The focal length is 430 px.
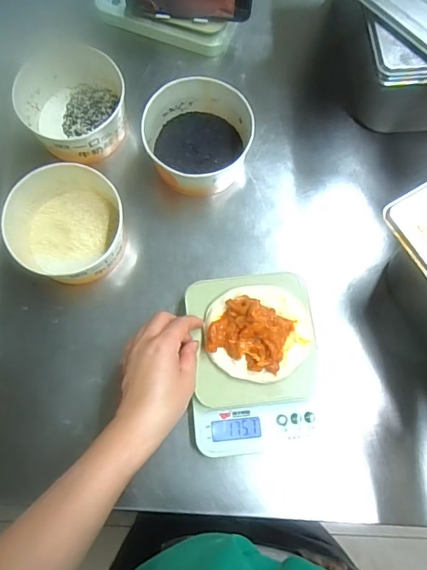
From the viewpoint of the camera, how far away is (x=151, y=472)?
18.54 inches

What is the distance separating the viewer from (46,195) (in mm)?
519

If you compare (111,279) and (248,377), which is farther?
(111,279)

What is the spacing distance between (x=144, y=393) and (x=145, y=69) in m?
0.446

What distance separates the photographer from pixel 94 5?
58.9 cm

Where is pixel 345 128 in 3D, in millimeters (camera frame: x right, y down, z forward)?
(188, -223, 618)

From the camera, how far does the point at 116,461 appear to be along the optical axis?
13.85 inches

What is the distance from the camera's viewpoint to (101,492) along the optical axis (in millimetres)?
342

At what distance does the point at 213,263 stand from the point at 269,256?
7.0 cm

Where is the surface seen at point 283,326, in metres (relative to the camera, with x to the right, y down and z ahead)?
(0.073, 0.044, 0.451)

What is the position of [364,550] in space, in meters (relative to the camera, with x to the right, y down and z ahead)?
(0.402, 0.707, 1.157)

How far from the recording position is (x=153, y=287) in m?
0.522

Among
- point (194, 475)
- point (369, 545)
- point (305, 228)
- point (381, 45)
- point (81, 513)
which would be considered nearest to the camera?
point (81, 513)

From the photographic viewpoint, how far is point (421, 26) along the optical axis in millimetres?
427

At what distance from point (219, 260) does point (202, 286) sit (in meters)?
0.057

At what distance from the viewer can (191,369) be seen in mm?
423

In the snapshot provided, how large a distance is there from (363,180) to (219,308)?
0.840 feet

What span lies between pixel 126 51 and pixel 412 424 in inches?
23.21

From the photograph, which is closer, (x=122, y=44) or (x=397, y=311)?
(x=397, y=311)

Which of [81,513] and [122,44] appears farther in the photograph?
[122,44]

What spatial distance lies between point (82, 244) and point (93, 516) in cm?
30.3

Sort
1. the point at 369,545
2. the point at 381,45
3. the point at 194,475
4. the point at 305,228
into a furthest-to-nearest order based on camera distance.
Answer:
the point at 369,545, the point at 305,228, the point at 194,475, the point at 381,45

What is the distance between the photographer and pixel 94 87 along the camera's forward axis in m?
0.581
